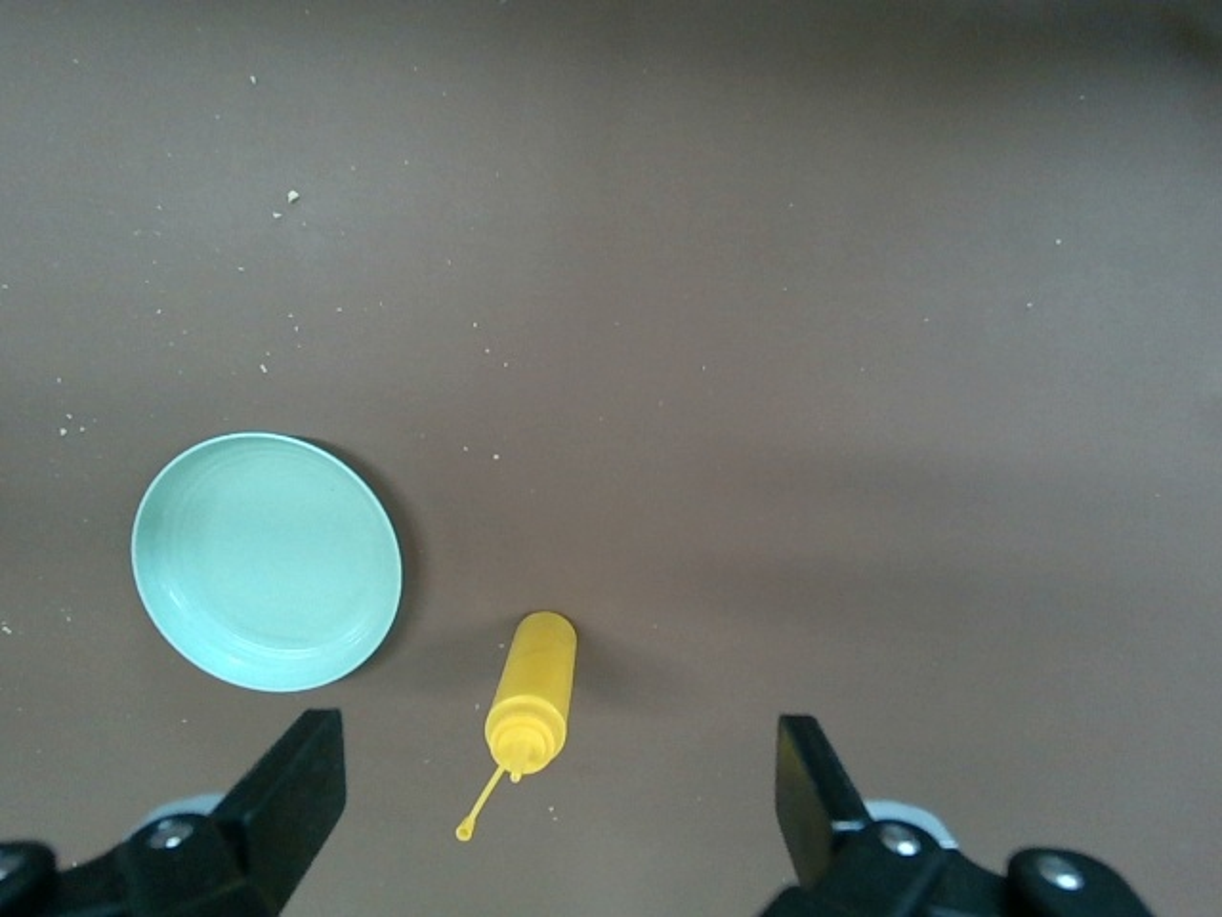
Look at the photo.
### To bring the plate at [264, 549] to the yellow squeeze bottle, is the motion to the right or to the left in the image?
Right

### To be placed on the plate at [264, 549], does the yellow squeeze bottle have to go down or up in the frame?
Up

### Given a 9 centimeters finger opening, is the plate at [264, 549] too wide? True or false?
True

